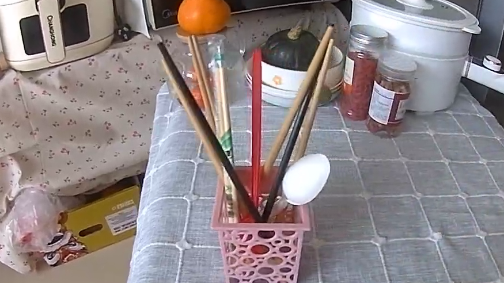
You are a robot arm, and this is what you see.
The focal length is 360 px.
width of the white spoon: 1.2 in.
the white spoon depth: 10.3 in.
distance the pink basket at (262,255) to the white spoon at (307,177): 3.1 in.
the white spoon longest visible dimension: 1.7 in.
